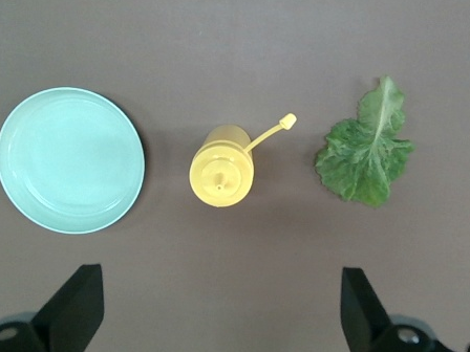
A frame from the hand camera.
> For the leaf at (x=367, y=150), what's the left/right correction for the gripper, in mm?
165 millimetres to the right
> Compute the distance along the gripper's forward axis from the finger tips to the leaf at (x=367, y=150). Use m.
0.370 metres
